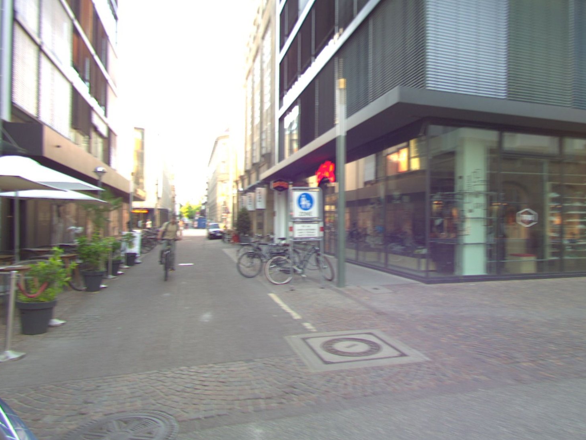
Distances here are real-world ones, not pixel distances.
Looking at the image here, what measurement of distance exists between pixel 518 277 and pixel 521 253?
6.14 feet

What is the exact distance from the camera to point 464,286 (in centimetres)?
887

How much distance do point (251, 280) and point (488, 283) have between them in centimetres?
590

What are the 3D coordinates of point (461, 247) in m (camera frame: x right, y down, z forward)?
(4.28, 0.69, 9.85)

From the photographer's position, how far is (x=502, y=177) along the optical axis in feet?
31.2

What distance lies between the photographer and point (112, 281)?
1095 centimetres

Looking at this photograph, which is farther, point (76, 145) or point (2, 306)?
point (76, 145)

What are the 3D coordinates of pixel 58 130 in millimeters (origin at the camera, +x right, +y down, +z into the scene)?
(-10655, -3954, 18903)

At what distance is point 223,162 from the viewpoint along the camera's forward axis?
8013 centimetres

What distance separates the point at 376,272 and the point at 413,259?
1148mm

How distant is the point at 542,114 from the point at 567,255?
5240 millimetres

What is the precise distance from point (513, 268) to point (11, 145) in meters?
14.8

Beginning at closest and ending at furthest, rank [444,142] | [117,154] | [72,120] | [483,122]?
[483,122] < [444,142] < [72,120] < [117,154]

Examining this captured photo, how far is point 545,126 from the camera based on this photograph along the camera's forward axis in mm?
9686

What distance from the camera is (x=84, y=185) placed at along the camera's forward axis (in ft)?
30.5

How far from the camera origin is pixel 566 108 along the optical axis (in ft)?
29.7

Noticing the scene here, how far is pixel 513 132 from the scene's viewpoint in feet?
33.1

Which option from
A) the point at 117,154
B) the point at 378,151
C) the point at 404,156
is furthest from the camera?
the point at 117,154

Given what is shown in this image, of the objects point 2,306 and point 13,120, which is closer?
point 2,306

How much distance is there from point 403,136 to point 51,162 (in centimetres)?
1268

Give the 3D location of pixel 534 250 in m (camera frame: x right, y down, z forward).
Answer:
(7.71, 0.96, 12.29)

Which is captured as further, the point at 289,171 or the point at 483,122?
the point at 289,171

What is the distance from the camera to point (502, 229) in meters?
9.51
